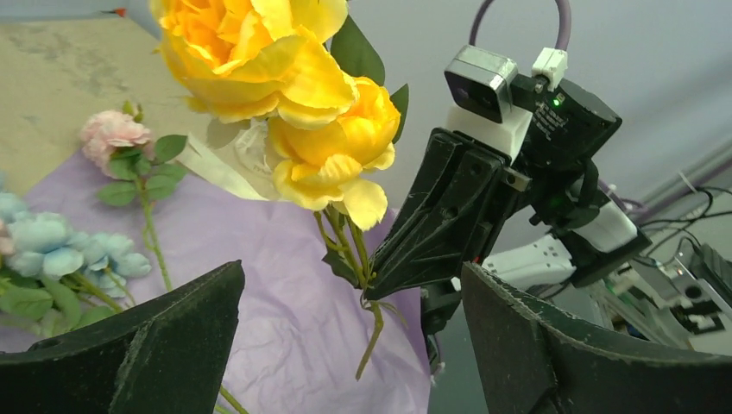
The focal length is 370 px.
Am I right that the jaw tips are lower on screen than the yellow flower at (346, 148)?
Yes.
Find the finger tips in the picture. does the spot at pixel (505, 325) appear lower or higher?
In the picture, the spot at pixel (505, 325) appears lower than the finger tips.
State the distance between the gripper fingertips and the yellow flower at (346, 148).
0.048 m away.
